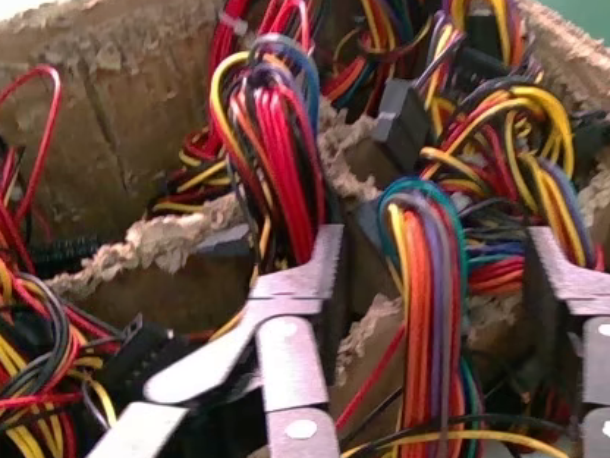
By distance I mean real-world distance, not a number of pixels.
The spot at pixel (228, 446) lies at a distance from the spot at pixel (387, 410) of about 3 inches.
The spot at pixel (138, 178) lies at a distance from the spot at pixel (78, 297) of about 4 inches.
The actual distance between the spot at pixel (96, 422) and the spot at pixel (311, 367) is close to 4 inches.
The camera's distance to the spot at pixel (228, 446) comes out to 4 inches.
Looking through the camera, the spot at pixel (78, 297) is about 8 inches away.
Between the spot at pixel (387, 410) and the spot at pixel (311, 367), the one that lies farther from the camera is the spot at pixel (387, 410).
